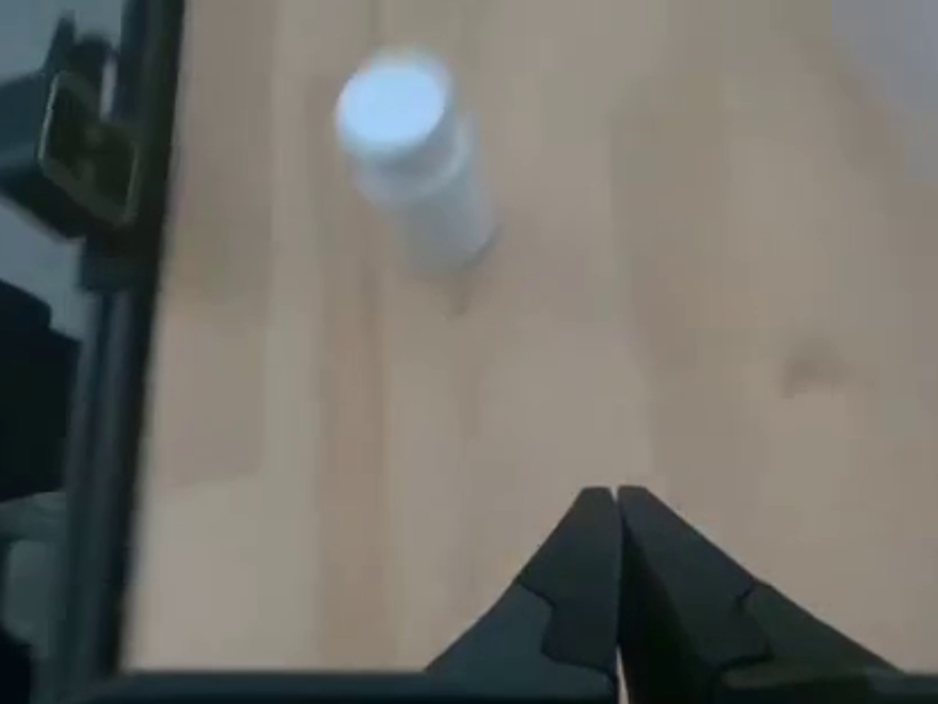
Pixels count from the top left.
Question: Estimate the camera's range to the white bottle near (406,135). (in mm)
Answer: ~226 millimeters.

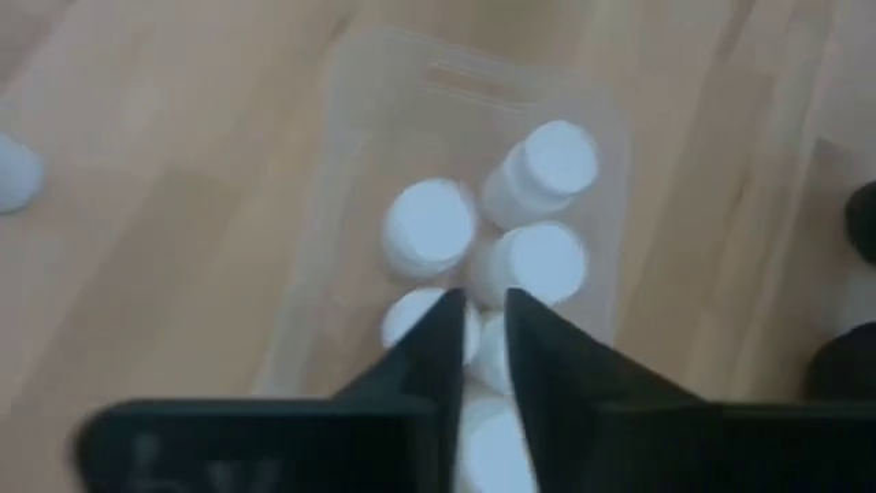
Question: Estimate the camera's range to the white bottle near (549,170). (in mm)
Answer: ~197 millimeters.

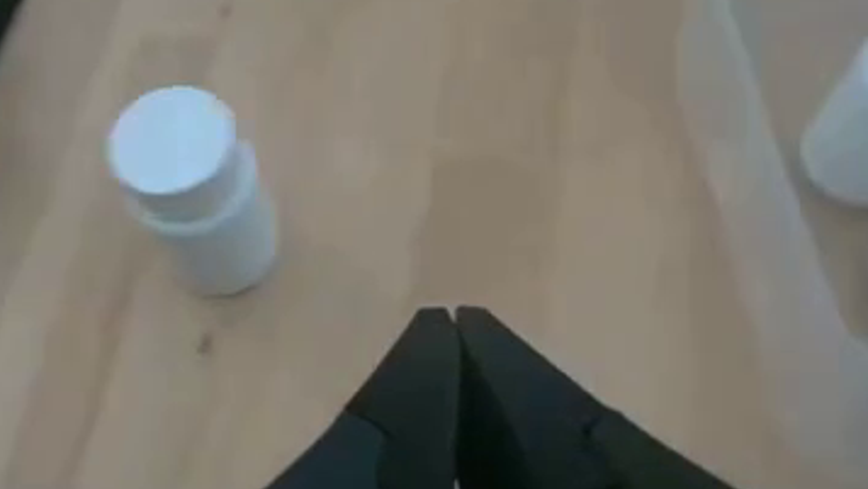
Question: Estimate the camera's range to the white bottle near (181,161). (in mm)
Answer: ~212 millimeters.

